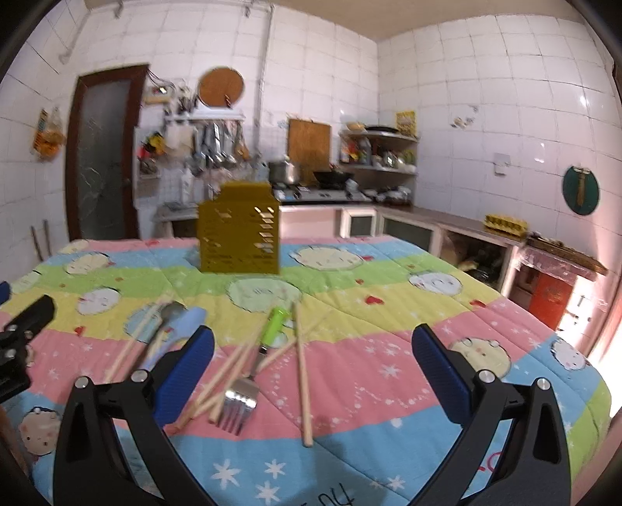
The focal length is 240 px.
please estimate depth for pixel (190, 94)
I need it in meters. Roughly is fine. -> 1.28 meters.
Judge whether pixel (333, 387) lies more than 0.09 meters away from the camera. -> Yes.
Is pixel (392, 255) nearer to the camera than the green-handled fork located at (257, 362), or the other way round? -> The green-handled fork located at (257, 362).
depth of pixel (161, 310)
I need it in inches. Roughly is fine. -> 11 inches.
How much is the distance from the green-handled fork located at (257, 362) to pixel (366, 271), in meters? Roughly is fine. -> 0.28 meters.
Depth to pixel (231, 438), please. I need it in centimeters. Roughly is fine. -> 13 centimeters.
